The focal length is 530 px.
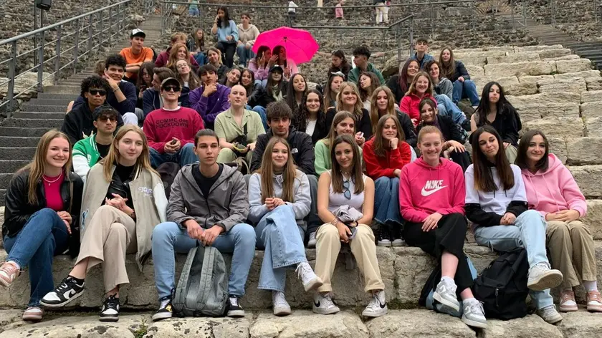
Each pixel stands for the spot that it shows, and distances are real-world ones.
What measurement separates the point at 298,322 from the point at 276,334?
0.55 ft

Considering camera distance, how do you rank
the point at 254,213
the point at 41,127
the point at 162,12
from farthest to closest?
the point at 162,12, the point at 41,127, the point at 254,213

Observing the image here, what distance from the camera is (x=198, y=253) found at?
3564 mm

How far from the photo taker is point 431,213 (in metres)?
3.90

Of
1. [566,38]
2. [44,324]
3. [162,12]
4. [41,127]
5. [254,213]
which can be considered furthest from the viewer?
[162,12]

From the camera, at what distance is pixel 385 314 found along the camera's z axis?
11.3 ft

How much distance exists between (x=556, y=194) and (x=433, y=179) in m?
0.94

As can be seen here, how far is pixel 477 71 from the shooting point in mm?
8312

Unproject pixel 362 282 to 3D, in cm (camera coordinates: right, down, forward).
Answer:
(43, 80, 376)

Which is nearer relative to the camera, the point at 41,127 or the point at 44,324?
the point at 44,324

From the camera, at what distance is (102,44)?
934 cm

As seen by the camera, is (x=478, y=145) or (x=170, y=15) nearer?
(x=478, y=145)

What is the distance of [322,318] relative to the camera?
10.9 feet

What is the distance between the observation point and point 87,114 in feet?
16.1

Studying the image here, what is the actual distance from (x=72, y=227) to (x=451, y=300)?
101 inches

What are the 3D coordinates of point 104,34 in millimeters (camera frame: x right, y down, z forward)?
(-3912, -2682, 10664)

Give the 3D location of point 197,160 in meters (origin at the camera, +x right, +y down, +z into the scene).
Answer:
(-0.89, -0.08, 4.60)

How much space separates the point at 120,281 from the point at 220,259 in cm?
64

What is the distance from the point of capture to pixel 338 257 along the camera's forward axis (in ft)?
12.4

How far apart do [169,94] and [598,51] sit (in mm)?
7285

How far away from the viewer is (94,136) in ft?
14.7

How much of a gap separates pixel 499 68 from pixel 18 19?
1144 centimetres

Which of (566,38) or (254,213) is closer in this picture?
(254,213)
